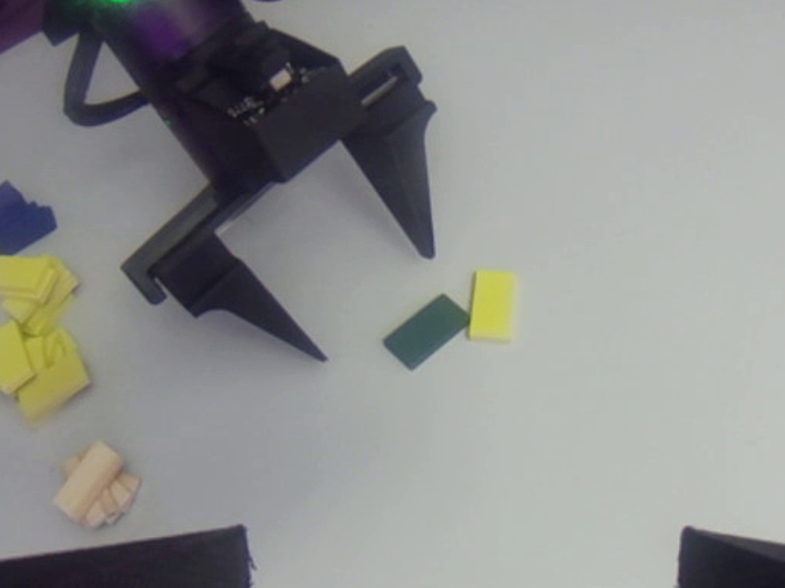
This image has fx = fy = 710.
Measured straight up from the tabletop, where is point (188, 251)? Its height is 9.6 centimetres.
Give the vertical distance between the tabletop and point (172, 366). It's 0.0 centimetres up.
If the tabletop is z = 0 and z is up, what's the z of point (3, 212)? Its height is 3.4 centimetres.
